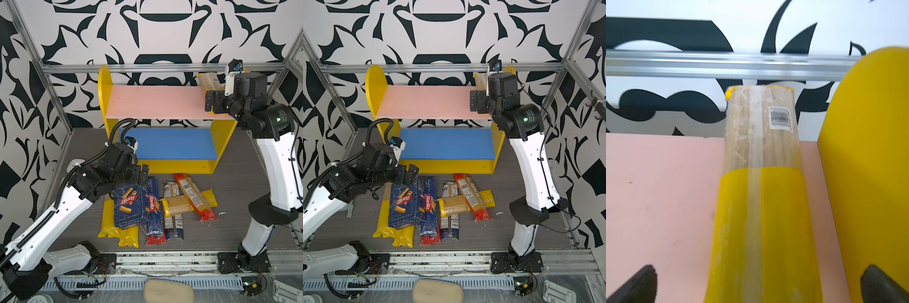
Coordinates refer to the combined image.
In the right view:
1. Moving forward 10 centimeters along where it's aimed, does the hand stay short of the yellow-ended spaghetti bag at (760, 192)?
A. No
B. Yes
A. No
